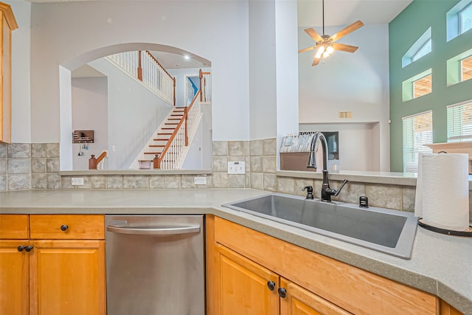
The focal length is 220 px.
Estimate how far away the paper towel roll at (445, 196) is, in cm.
76.7
